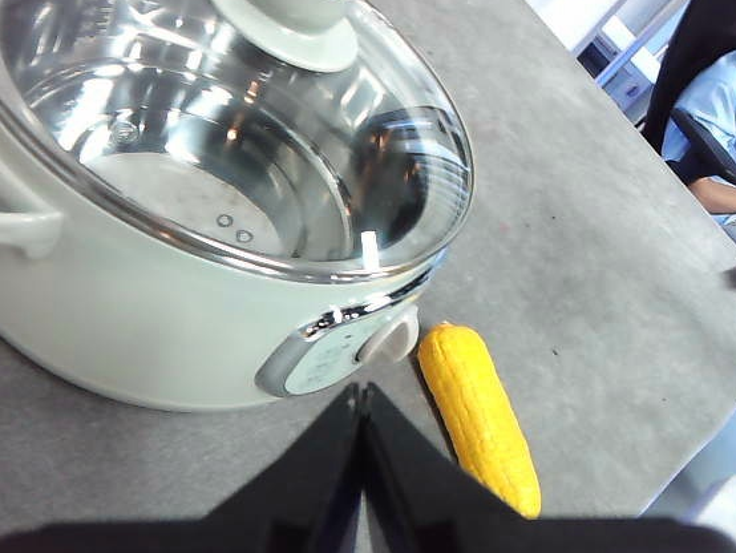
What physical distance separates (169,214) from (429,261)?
173 millimetres

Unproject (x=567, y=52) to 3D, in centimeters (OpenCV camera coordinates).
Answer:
(31.7, -35.5, 96.9)

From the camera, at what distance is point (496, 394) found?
386mm

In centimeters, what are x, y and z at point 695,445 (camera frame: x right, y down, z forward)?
(28.0, 14.5, 52.2)

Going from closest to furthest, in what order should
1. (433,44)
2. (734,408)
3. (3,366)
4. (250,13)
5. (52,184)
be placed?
(52,184)
(250,13)
(3,366)
(734,408)
(433,44)

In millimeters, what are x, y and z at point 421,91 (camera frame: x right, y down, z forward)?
(33, -112, 367)

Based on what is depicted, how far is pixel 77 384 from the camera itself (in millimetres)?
274

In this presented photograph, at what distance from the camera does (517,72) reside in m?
0.810

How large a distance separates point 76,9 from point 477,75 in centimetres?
53.8

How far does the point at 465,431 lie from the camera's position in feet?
1.219

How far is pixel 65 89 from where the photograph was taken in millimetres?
314

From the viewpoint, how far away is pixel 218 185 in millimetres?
400

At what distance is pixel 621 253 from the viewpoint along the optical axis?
25.92 inches

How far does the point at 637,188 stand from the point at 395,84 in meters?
0.526

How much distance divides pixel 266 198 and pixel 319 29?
0.520 ft

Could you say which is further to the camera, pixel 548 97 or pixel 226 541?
pixel 548 97

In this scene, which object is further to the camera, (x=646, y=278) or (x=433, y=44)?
(x=433, y=44)

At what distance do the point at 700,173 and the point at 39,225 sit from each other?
1.734 meters

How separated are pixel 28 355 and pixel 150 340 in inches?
2.87

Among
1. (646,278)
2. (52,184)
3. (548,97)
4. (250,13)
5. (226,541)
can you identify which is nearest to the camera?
(226,541)

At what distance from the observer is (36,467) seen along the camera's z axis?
0.872 ft

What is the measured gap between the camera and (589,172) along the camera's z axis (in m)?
0.741

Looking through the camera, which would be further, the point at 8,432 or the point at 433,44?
the point at 433,44
